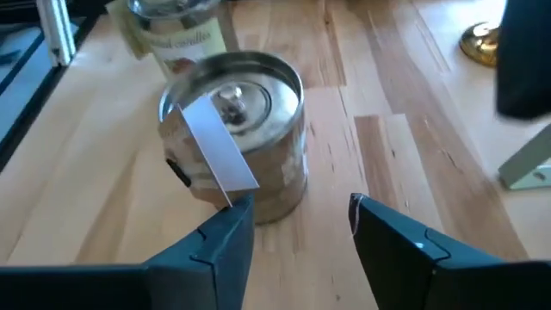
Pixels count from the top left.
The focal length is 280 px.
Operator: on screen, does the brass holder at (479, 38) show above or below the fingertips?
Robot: above
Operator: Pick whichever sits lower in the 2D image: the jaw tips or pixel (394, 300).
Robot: pixel (394, 300)
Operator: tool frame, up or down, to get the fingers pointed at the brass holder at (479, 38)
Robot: up
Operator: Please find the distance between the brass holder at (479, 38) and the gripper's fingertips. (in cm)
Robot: 27.9 centimetres
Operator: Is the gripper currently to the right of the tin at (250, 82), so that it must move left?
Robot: yes
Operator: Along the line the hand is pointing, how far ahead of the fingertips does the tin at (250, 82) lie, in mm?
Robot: 63 millimetres
